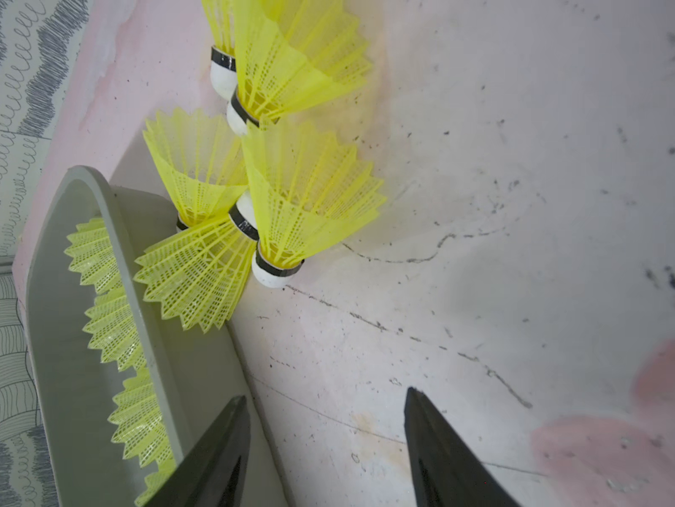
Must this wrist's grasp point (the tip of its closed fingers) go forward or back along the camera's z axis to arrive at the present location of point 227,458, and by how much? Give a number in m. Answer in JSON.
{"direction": "back", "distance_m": 0.022}

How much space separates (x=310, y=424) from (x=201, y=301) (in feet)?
0.30

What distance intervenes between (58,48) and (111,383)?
0.39 metres

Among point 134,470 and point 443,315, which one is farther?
point 134,470

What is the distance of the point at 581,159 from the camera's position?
0.325ft

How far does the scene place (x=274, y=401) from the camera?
0.18 m

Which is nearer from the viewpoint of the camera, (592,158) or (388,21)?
(592,158)

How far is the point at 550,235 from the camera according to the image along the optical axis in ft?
0.34

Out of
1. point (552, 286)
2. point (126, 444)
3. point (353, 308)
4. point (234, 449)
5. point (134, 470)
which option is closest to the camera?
point (234, 449)

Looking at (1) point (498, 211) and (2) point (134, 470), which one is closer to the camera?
(1) point (498, 211)

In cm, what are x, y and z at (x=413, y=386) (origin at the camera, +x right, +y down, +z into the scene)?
(3.5, 5.8, 13.5)

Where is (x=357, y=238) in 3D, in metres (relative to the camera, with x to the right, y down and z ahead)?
(0.010, -0.008, 0.145)

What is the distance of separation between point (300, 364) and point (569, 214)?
0.471 feet

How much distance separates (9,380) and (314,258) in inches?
31.37

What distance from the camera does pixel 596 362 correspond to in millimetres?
101

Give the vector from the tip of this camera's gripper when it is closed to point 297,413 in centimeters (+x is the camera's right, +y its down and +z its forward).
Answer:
(-2.1, 4.2, 7.8)

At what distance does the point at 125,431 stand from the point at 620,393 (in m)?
0.25

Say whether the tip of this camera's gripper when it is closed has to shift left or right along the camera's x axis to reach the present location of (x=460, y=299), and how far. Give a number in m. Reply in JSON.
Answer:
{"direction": "right", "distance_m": 0.055}

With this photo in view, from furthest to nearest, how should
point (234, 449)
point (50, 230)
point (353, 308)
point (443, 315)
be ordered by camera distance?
point (50, 230) > point (353, 308) > point (443, 315) > point (234, 449)

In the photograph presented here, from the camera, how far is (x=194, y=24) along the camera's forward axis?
20.1cm

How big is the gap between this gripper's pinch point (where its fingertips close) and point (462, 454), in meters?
0.04

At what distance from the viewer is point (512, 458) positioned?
11.7 centimetres

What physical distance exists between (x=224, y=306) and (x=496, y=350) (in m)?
0.14

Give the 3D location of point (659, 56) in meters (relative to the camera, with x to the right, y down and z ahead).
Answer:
(0.096, -0.055, 0.088)

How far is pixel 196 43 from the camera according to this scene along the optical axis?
0.662 ft

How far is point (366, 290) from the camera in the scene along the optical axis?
0.472ft

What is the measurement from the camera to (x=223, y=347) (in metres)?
0.18
